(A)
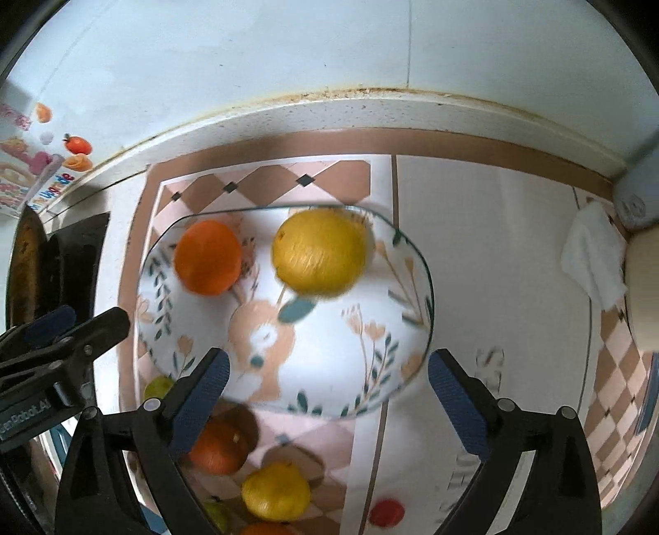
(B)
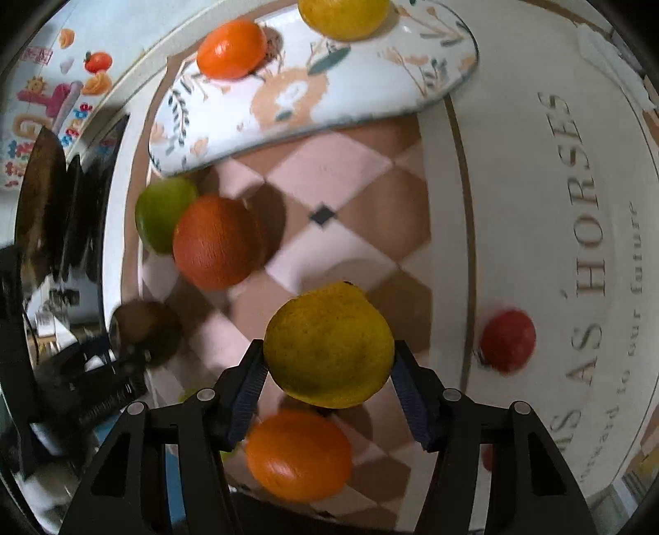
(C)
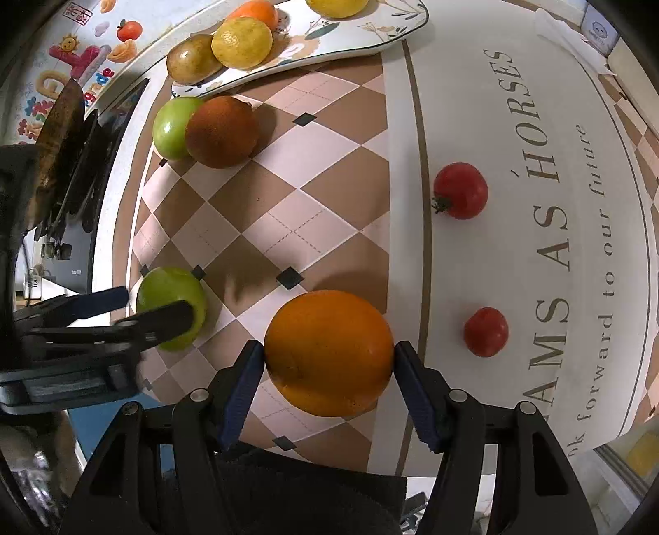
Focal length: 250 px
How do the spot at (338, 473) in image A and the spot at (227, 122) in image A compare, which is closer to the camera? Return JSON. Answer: {"estimate": "spot at (338, 473) in image A"}
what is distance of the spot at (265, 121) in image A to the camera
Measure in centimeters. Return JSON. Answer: {"estimate_cm": 21.8}
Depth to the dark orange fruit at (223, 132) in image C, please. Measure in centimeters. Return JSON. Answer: {"estimate_cm": 13.4}
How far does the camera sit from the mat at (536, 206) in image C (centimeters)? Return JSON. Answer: {"estimate_cm": 11.5}
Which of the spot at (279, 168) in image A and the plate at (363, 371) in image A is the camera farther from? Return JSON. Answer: {"estimate": "spot at (279, 168) in image A"}
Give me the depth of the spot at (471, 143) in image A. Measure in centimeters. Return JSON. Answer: {"estimate_cm": 20.1}
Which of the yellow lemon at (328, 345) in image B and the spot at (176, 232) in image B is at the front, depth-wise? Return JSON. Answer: {"estimate": "yellow lemon at (328, 345) in image B"}
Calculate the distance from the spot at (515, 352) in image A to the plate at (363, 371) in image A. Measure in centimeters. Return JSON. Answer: {"estimate_cm": 13.5}
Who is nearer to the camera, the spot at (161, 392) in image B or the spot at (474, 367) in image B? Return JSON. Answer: {"estimate": "spot at (474, 367) in image B"}
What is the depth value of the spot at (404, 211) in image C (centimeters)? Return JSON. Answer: {"estimate_cm": 14.0}
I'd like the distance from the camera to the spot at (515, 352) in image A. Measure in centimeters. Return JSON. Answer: {"estimate_cm": 16.7}
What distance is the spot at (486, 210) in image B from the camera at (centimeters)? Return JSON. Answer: {"estimate_cm": 11.4}
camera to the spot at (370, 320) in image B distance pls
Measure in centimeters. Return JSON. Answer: {"estimate_cm": 8.9}
